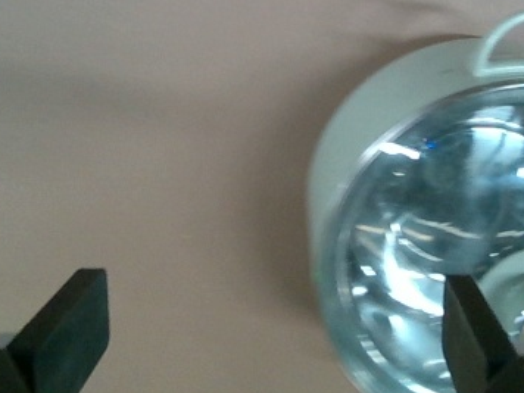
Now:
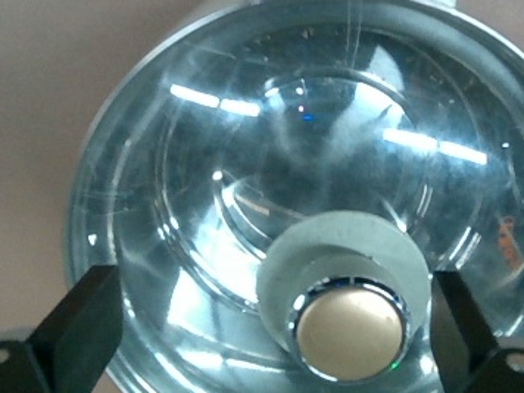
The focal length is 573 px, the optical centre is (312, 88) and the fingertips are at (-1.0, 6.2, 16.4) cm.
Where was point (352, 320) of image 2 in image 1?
out of view
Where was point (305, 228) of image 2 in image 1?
[510, 261]
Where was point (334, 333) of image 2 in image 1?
out of view
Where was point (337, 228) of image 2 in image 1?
out of view
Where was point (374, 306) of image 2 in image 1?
out of view
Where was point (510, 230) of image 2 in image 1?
out of view
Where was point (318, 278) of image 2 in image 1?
out of view
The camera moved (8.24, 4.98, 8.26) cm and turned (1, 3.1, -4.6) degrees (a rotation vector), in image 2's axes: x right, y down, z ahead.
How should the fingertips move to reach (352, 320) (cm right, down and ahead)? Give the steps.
Same point in image 1: out of view, so can't triangulate
Depth ≈ 19.6 cm
Right of the camera = (x - centre x) · depth / focal length = (352 - 312) · 19.6 / 573 = 1.4 cm
Down from the camera = (y - centre y) · depth / focal length = (320 - 88) · 19.6 / 573 = 7.9 cm
From the fingertips = (right, down, depth) - fingertips = (1.4, 7.9, 19.6) - (-1.0, 6.2, 16.4) = (2.4, 1.7, 3.2) cm
Between the fingers? no
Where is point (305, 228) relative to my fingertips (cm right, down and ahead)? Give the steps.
Same point in image 1: (510, 261)
Lens distortion: small
Without the rotation = (510, 261) rotated by (-1, -3.1, 4.6) degrees = (462, 283)
Disparity in x = 462 - 305 = 157 px
Pixels from centre = 462 - 312 = 150 px
Depth = (focal length · move right - pixels from centre · move ahead) / disparity = (573 · 8.24 - 150 · 8.26) / 157 = (4721.52 - 1239) / 157 = 3482.52 / 157 = 22.2 cm
Right of the camera = (x - centre x) · depth / focal length = (305 - 312) · 22.2 / 573 = -0.3 cm
Down from the camera = (y - centre y) · depth / focal length = (228 - 88) · 22.2 / 573 = 5.4 cm
From the fingertips = (right, down, depth) - fingertips = (-0.3, 5.4, 22.2) - (-1.0, 6.2, 16.4) = (0.7, -0.8, 5.8) cm
Between the fingers? no
